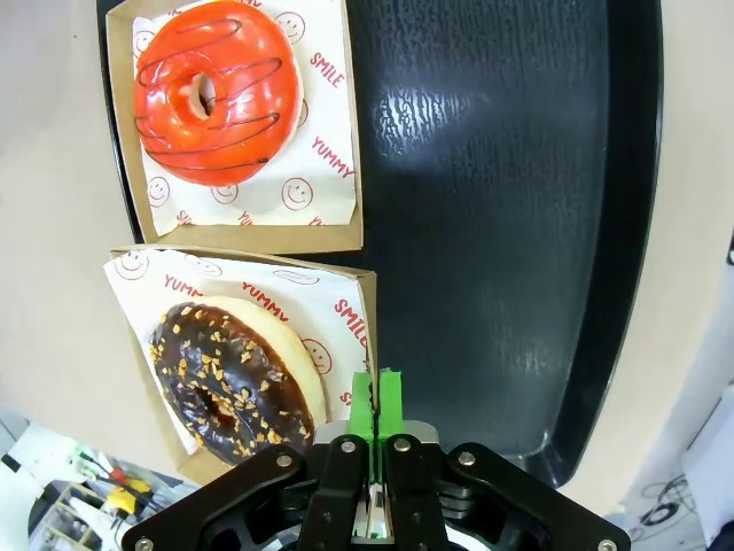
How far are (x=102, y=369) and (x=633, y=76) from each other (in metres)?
0.48

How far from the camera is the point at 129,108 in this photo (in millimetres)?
186

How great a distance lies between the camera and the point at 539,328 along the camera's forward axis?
236 millimetres

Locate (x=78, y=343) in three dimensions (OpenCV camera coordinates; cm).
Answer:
(-29.0, 6.0, 34.4)

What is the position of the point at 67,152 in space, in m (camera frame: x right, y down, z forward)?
(-0.227, -0.100, 0.244)

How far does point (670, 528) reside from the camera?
1.63 meters

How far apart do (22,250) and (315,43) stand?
0.35 metres

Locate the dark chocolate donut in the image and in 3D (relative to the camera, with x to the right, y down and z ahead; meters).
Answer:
(229, 373), at (-0.051, 0.033, 0.147)

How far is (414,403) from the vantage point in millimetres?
281

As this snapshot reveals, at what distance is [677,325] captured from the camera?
219 mm

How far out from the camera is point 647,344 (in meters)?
0.23

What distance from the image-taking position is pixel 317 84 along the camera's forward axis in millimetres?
185

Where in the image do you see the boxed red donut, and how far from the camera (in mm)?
[218, 91], 164 mm

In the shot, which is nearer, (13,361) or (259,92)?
(259,92)

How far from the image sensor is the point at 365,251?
0.763 ft

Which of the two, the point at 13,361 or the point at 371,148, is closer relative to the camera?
the point at 371,148

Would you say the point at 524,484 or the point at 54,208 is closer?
the point at 524,484

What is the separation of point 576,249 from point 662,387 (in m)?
0.14

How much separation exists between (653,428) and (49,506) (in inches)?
169.69
